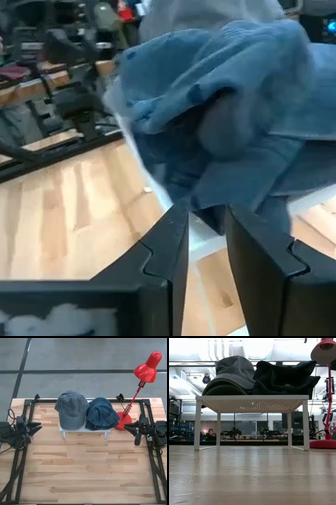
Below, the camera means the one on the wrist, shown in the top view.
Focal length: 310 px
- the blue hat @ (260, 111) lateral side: right
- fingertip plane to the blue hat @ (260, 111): 6.6 centimeters
